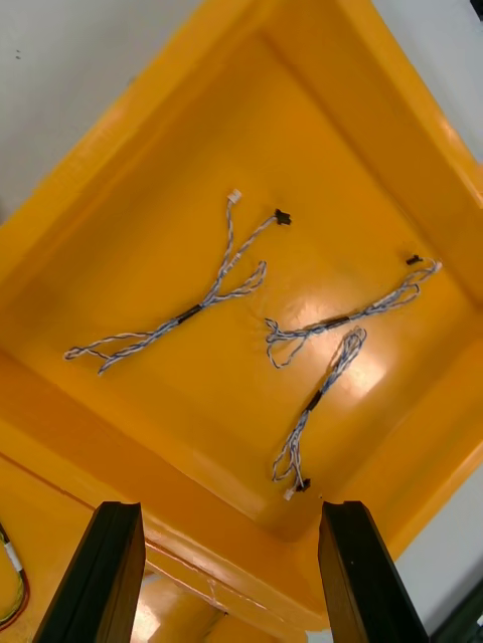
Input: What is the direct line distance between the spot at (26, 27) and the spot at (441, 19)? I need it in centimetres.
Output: ~27.7 centimetres
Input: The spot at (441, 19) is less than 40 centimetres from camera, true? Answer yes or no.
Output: Yes
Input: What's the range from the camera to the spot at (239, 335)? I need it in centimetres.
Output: ~29.4 centimetres
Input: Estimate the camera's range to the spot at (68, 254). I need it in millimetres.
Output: ~254 millimetres
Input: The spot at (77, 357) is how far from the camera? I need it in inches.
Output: ~10.6 inches
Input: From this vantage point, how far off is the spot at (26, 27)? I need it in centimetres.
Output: ~22.5 centimetres
